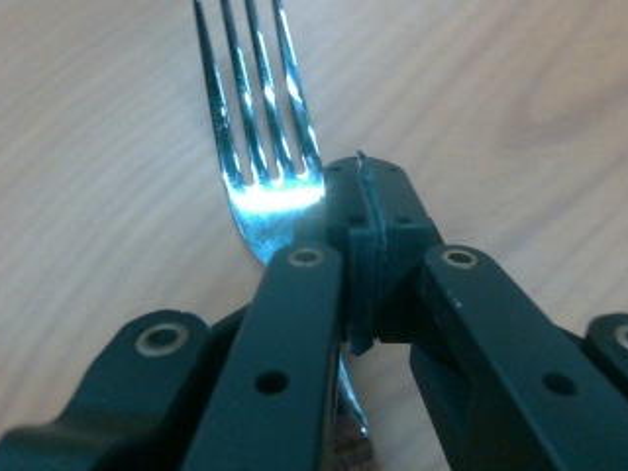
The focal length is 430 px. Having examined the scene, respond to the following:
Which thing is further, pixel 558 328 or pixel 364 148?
pixel 364 148

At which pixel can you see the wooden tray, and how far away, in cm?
(61, 197), 9.9 cm

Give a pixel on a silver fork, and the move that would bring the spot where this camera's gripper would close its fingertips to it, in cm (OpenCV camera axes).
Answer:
[277, 201], offset (-1.7, -0.4, -0.6)

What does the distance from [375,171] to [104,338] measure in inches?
2.90

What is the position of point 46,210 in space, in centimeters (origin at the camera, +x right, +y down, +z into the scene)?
(-6.1, -0.6, 9.9)

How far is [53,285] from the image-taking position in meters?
0.098

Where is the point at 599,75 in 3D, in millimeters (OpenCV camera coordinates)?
(82, -46, 119)

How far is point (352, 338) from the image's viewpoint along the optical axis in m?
0.089

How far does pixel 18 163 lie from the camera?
0.098m

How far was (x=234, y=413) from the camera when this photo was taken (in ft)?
0.160

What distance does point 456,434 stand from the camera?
0.229 ft

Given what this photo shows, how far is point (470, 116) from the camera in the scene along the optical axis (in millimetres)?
113

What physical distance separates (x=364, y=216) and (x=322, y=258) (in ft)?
0.044

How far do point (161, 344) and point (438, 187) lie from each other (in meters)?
0.079

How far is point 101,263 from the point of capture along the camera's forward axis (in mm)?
100

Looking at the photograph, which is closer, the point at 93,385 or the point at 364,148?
the point at 93,385

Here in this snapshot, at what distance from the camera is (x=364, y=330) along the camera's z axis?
0.290ft

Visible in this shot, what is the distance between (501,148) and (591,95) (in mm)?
33
